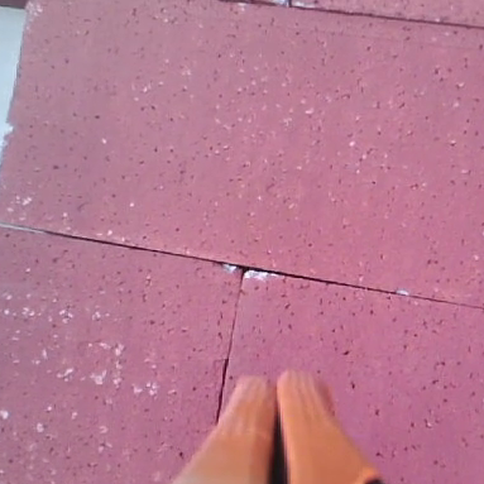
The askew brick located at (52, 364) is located 20.2 centimetres from the end effector's fingertips.
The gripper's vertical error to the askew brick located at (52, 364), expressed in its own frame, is 7.6 centimetres down.
